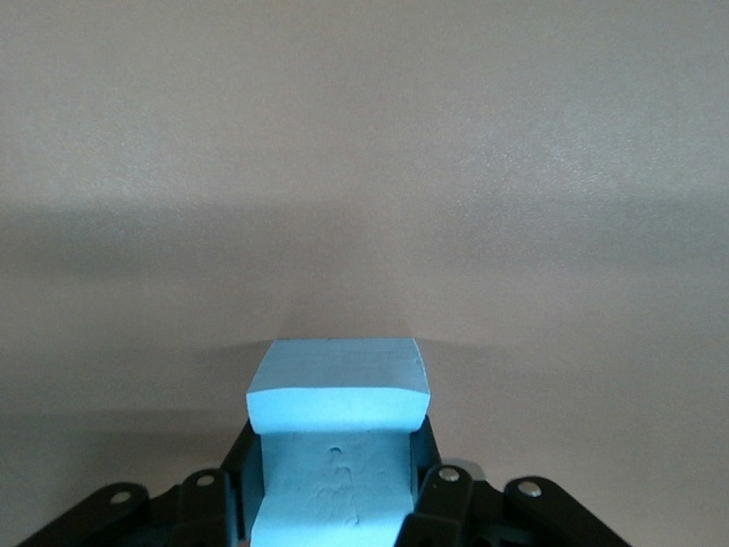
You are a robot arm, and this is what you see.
Estimate the distance that separates the point at x=324, y=264 and the point at x=56, y=304. In m, please. Answer: 0.119 m
If I'm looking through this camera, how far away is the point at x=99, y=139? In m, please. Answer: 0.180 m
Check: the point at x=56, y=304 nearer than 0.1 m to camera? Answer: Nope
If I'm looking through this camera, how far away is the point at x=213, y=369? In m, please. Answer: 0.196 m
Less than 0.4 m from the camera: is that where the point at x=324, y=264 is? Answer: Yep
Roughly how far is the point at x=245, y=120 from the point at x=168, y=129 in the actual scene? In m, please. Answer: 0.032 m
In this picture, how far from the camera is the point at x=168, y=129? In m, please. Answer: 0.179 m
How far off is the point at x=27, y=156 from whoever took this picture? In m, please. Answer: 0.180 m
